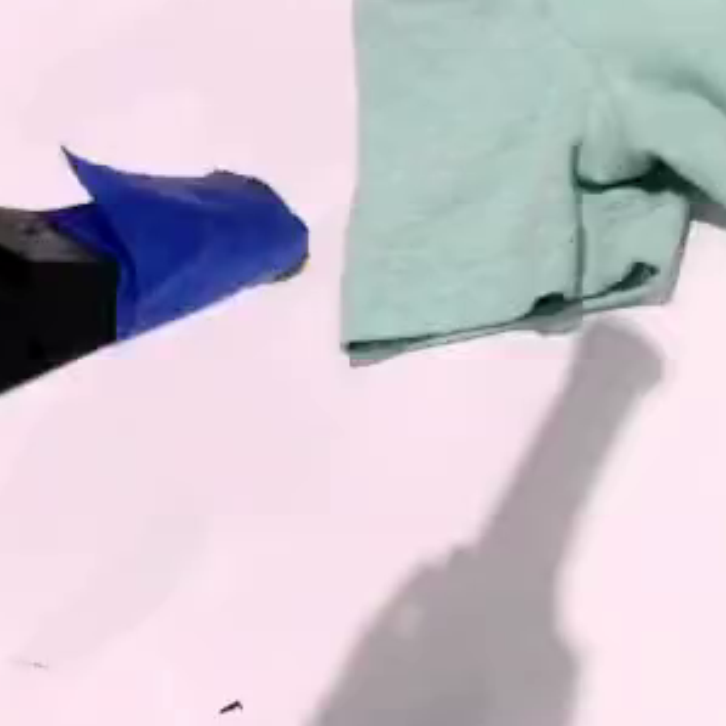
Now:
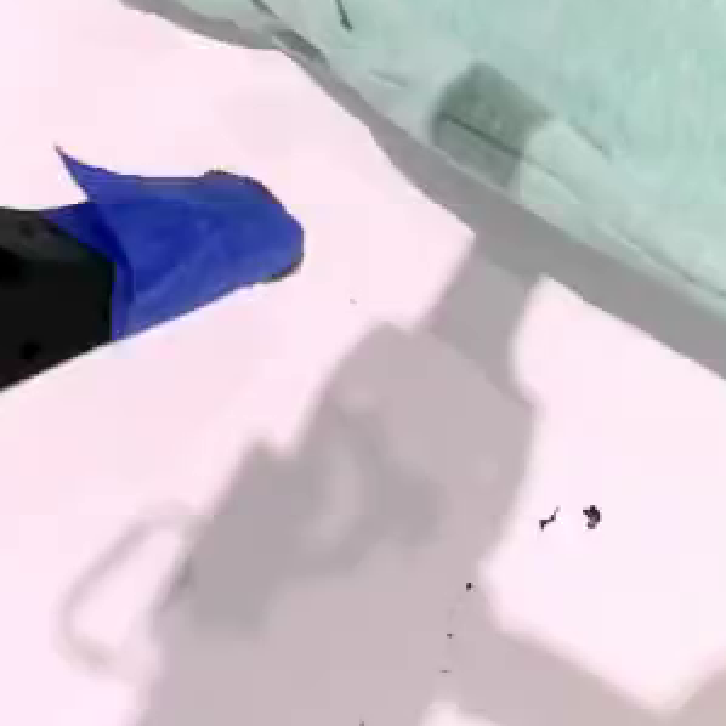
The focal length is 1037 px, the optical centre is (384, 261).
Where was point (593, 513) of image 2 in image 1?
out of view
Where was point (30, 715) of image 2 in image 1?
out of view
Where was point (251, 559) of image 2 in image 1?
out of view
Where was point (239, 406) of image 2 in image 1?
out of view
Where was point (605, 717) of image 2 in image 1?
out of view
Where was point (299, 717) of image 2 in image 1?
out of view
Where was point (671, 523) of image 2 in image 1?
out of view
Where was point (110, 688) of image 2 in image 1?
out of view
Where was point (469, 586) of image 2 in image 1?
out of view
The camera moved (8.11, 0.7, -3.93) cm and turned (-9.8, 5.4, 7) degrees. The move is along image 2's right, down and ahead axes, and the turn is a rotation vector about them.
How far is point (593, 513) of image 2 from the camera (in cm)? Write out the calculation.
Same point in image 1: out of view, so can't triangulate
Depth ≈ 15.3 cm
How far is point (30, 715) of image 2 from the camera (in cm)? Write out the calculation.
Same point in image 1: out of view, so can't triangulate
Depth ≈ 20.0 cm
